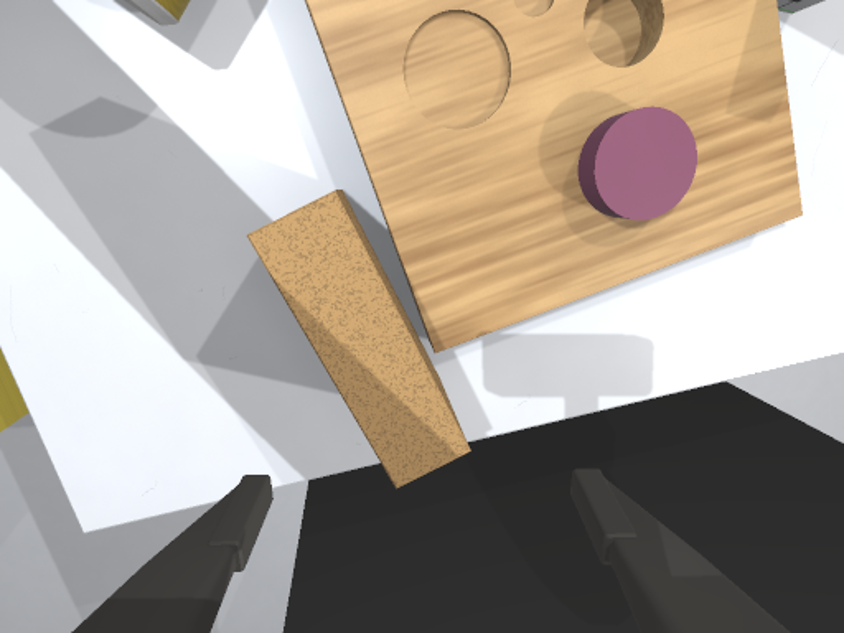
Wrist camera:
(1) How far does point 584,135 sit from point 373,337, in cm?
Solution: 14.0
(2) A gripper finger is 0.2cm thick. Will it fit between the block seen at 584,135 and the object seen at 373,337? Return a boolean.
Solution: True
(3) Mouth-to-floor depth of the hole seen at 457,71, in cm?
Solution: 0.3
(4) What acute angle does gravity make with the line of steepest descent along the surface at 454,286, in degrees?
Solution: 90
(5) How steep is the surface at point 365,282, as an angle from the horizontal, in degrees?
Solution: 0
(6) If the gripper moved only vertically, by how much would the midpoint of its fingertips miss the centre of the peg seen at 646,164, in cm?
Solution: 13.8
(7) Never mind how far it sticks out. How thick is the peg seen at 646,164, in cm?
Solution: 4.9
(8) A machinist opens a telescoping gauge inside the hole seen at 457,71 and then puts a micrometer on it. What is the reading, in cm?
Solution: 4.8
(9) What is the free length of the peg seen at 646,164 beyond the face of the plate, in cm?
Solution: 1.7
